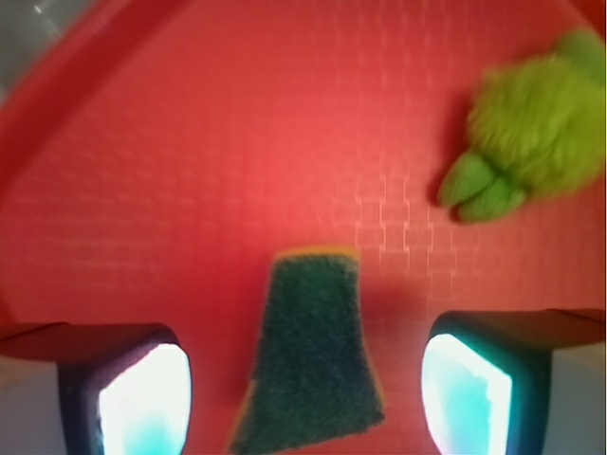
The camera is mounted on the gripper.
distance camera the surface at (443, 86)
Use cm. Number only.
11.3
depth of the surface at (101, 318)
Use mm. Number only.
117
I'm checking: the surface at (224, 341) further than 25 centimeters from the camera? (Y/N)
N.
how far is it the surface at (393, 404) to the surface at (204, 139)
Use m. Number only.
0.120
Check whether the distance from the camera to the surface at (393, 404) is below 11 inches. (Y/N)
Y.
